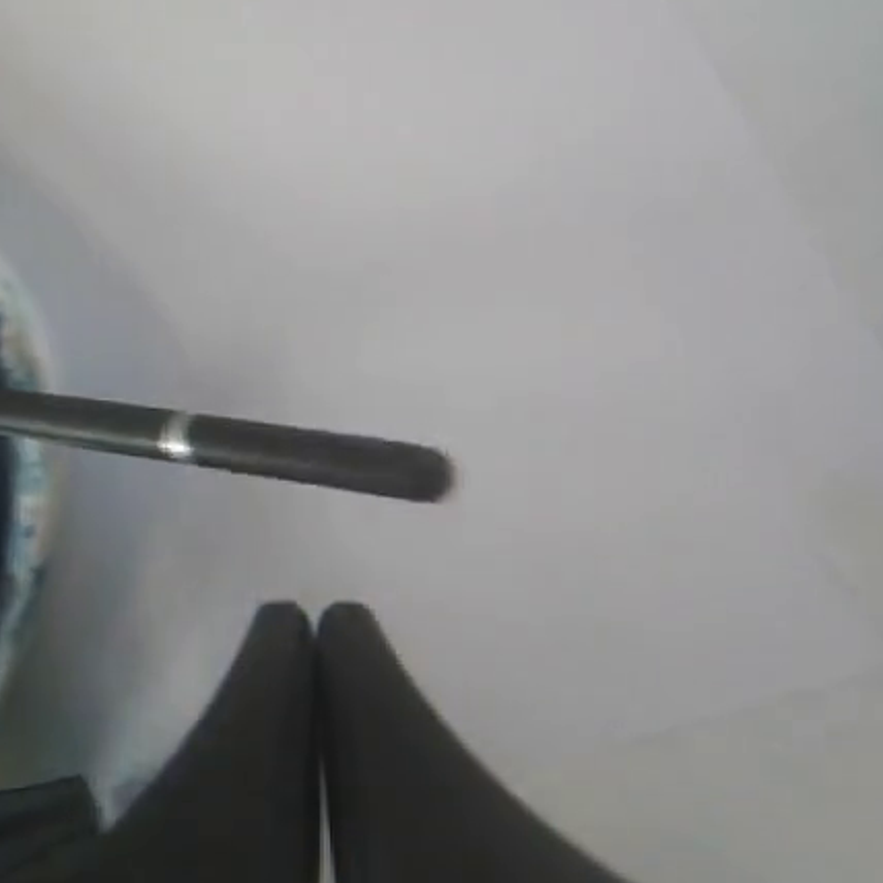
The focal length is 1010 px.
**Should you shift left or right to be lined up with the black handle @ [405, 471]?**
Right

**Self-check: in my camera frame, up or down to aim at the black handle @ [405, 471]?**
Up

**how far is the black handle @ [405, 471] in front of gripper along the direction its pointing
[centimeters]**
3.4 cm

